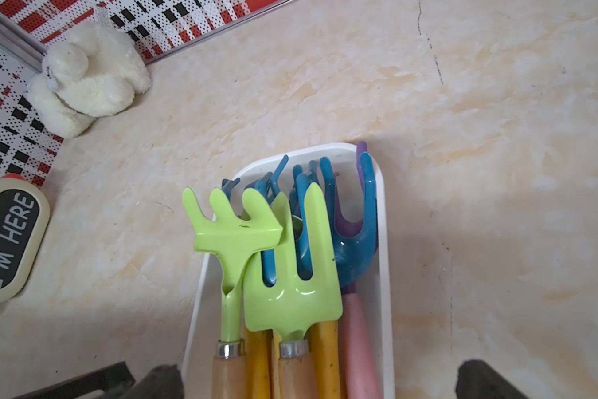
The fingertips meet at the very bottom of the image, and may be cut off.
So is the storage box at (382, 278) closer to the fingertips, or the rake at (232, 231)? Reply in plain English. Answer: Go with the storage box.
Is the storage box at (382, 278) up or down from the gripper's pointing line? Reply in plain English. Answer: It's down in the gripper's frame.
